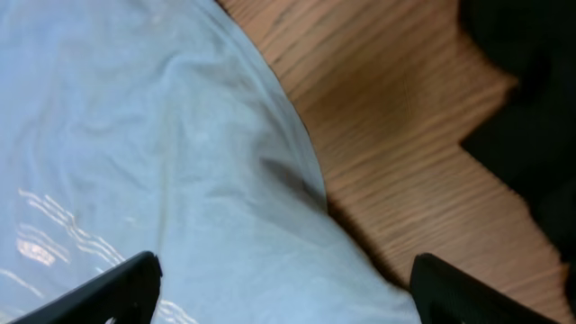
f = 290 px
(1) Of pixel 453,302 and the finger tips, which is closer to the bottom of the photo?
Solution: pixel 453,302
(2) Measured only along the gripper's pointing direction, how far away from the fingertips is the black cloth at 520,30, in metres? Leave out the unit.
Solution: 0.119
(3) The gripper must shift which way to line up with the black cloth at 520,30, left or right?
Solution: right
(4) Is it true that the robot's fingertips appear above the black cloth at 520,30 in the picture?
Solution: no
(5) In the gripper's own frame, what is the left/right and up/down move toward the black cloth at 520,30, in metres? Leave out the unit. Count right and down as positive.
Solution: [0.140, -0.070]
